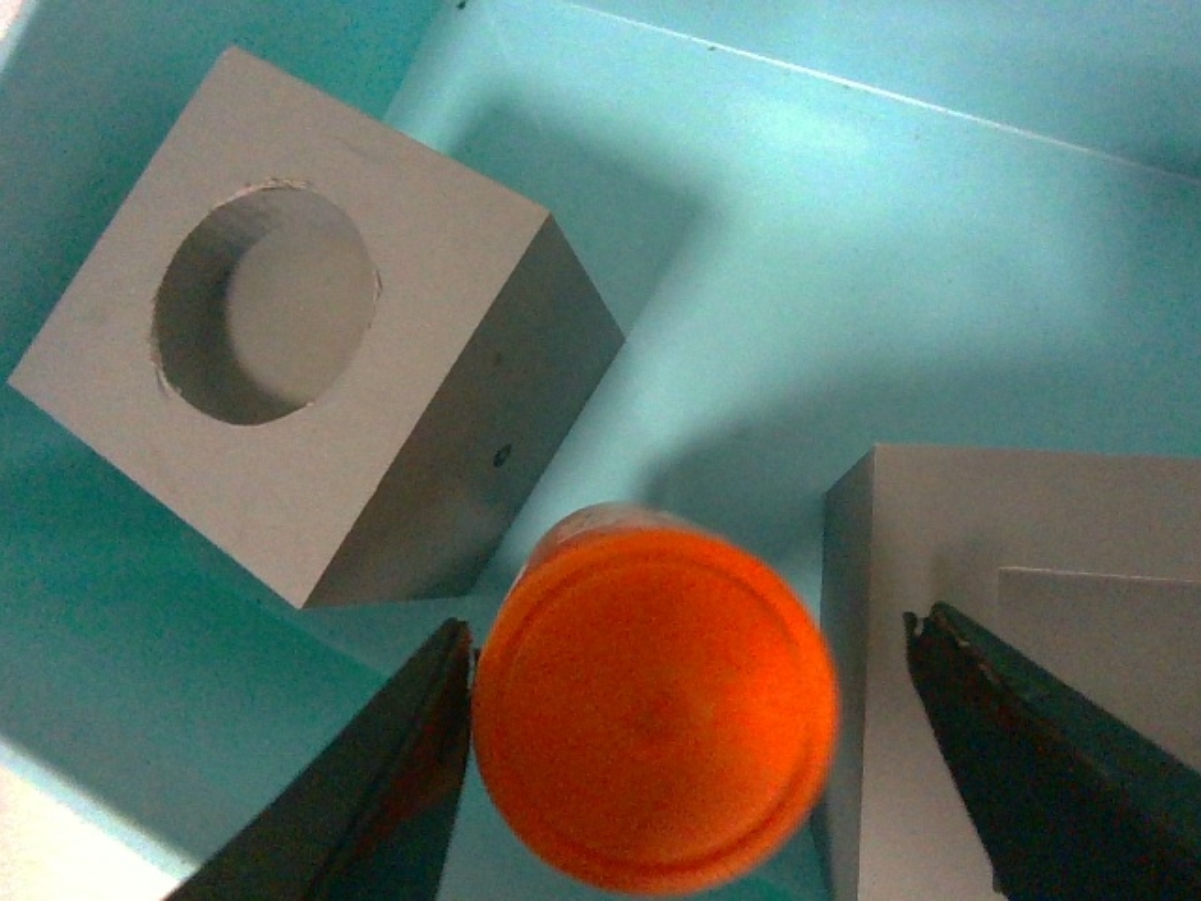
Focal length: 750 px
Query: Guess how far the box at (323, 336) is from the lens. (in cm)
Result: 15.9
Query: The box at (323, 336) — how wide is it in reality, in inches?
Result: 4.5
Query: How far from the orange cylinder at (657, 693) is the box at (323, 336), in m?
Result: 0.112
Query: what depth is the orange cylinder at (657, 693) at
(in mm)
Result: 86
